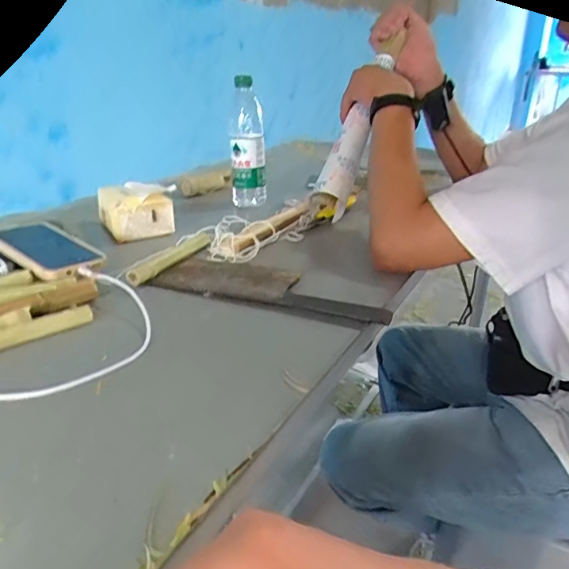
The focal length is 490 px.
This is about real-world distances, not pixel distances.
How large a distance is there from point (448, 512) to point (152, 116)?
1.78 m

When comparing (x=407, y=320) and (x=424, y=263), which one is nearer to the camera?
(x=424, y=263)

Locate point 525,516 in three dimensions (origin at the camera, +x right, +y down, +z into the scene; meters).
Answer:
(0.342, 0.329, 0.702)

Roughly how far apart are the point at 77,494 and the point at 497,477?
1.939ft

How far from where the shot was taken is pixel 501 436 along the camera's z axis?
726mm

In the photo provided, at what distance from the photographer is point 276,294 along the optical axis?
559 millimetres

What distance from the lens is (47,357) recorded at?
1.531 ft

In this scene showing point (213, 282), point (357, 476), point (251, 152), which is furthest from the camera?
point (251, 152)

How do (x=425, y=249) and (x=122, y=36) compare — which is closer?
(x=425, y=249)

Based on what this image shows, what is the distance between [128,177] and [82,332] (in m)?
1.80

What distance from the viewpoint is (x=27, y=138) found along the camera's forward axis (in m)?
1.32

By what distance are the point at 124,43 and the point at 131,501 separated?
77.17 inches

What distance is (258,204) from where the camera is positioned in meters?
0.98

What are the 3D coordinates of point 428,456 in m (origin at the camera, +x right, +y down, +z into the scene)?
(0.215, 0.257, 0.741)

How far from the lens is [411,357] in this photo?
1048 mm

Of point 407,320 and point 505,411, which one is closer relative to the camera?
point 505,411

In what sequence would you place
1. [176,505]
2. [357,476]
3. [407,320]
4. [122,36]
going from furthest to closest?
[407,320], [122,36], [357,476], [176,505]

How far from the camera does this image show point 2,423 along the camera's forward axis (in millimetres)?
376

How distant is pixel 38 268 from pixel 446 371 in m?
0.78

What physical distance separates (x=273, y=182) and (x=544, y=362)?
86.1 centimetres

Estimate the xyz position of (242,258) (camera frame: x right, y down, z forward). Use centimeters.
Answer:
(-5.8, -3.6, 68.6)

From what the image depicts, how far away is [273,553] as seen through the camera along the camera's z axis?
0.21 meters

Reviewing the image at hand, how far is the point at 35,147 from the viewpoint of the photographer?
1346 mm
